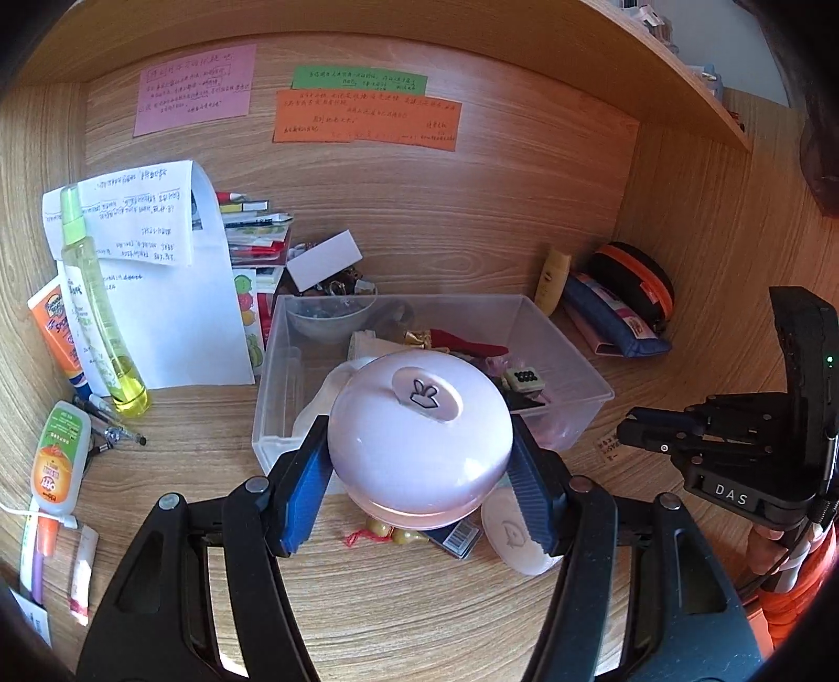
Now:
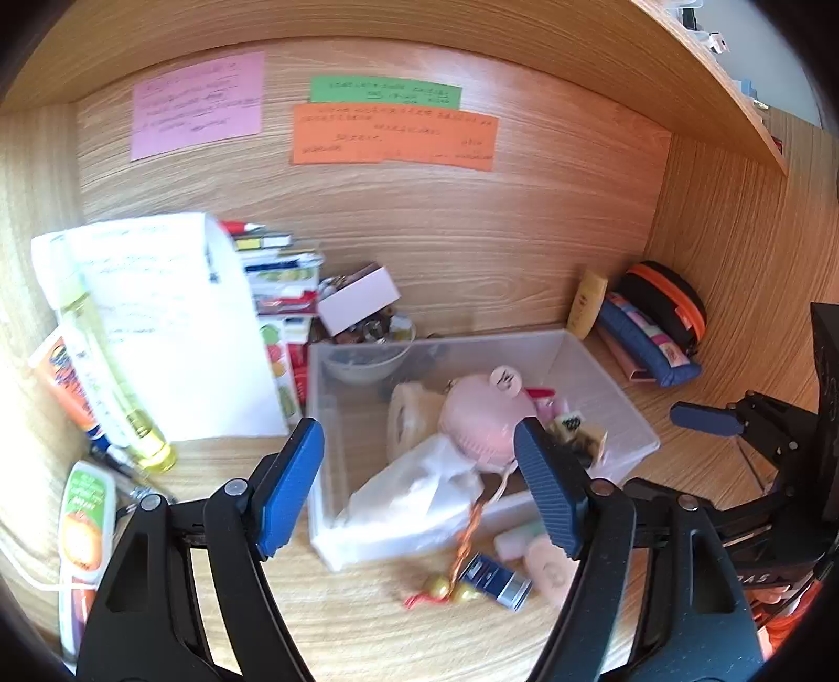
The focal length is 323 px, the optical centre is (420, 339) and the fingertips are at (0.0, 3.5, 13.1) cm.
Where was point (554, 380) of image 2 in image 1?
[514, 345]
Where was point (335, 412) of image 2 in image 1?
[298, 363]
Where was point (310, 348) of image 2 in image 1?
[277, 298]
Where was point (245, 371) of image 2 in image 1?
[218, 320]
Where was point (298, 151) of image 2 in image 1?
[280, 130]
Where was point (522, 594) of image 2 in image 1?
[469, 542]
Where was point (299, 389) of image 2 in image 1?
[265, 338]
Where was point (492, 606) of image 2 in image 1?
[437, 553]
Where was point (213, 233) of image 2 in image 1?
[200, 183]
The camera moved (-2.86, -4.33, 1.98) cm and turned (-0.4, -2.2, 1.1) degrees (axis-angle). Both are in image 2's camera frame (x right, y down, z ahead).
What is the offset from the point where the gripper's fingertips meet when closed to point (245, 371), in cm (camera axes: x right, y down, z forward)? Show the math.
Same point in image 1: (218, 320)
Lens distortion: too large to triangulate
Depth by eye ≈ 22.2 cm
Right of the camera ≈ -13.4 cm
Down from the camera ≈ 2.5 cm
Offset = (right, down, depth) − fingertips = (-13.4, 2.5, 22.2) − (0.0, 3.5, 13.1) = (-13.4, -1.0, 9.1) cm
Would closing now pinch that exact spot? no
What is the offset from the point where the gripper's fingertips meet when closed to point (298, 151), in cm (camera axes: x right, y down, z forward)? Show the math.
Same point in image 1: (280, 130)
Lens distortion: too large to triangulate
Depth by eye ≈ 25.1 cm
Right of the camera ≈ -11.4 cm
Down from the camera ≈ -17.7 cm
Offset = (right, down, depth) − fingertips = (-11.4, -17.7, 25.1) − (0.0, 3.5, 13.1) = (-11.4, -21.2, 12.0) cm
Would closing now pinch that exact spot? no
